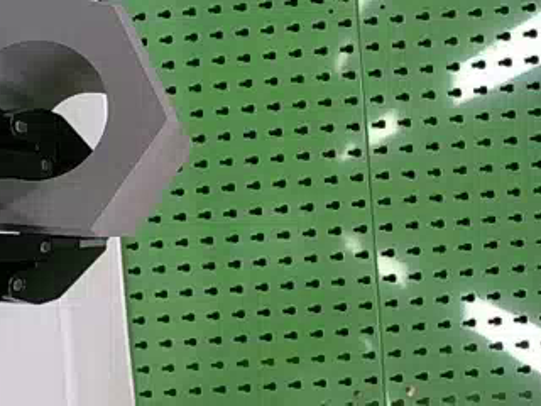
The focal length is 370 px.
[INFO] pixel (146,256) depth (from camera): 69.8 centimetres.
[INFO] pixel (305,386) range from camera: 69.9 centimetres.
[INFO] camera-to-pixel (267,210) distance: 70.3 centimetres.
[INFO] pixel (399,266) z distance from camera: 70.5 centimetres.
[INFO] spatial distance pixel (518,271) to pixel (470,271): 9.3 centimetres.
